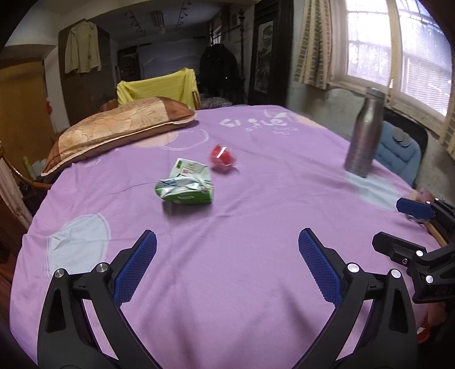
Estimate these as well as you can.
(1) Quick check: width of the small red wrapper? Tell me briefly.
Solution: That'd be about 5.1 centimetres.
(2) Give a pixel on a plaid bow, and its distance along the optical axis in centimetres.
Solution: I can't tell, because I don't see any plaid bow.
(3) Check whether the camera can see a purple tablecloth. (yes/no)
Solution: yes
